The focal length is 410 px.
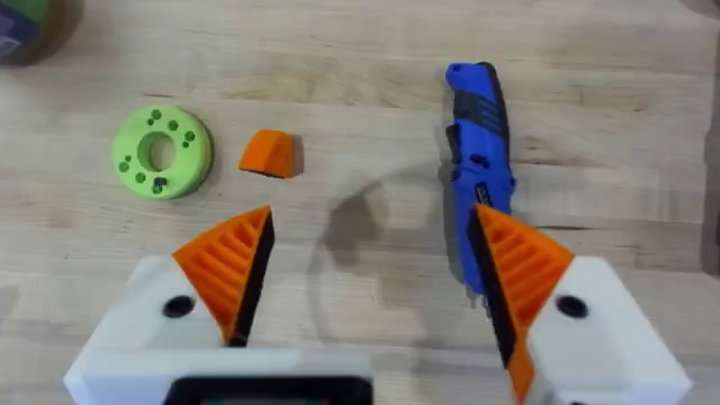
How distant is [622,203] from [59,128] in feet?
1.814

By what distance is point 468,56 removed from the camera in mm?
395

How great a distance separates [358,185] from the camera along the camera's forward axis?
39.6 centimetres

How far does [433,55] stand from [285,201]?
0.660 ft

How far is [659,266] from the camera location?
0.384 metres

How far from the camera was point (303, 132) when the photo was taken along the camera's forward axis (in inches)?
15.73

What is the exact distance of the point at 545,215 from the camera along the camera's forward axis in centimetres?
38.9

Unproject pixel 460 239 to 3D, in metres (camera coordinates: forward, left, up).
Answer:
(0.362, -0.084, -0.038)

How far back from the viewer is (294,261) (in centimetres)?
39.7

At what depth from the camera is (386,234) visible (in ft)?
1.293

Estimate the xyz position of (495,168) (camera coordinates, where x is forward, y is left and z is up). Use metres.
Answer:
(0.352, -0.112, 0.024)

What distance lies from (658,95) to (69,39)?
577mm

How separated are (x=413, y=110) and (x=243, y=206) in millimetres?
189

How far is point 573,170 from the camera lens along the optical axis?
1.275 feet

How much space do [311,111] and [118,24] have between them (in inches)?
8.41

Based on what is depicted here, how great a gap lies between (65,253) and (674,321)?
58.8 centimetres

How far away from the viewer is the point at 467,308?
390mm

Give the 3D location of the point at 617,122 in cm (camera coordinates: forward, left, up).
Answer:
(38.8, -23.8, 7.0)
